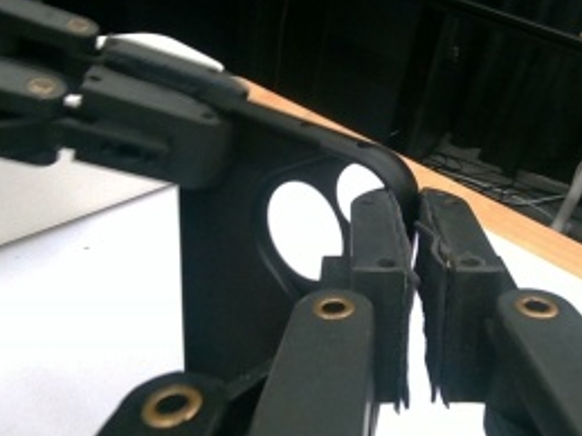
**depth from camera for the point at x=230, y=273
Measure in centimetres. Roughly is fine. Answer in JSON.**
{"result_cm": 16}

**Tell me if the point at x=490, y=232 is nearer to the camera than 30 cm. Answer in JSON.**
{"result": false}

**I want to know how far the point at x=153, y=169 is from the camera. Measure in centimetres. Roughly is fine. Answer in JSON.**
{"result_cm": 13}

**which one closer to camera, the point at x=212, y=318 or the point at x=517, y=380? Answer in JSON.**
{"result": "point at x=517, y=380"}

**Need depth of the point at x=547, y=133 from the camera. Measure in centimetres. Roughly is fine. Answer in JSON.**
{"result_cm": 196}

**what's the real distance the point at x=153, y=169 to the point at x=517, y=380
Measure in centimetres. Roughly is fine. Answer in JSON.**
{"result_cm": 10}

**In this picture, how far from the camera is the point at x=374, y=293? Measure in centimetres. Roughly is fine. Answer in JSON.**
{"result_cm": 8}

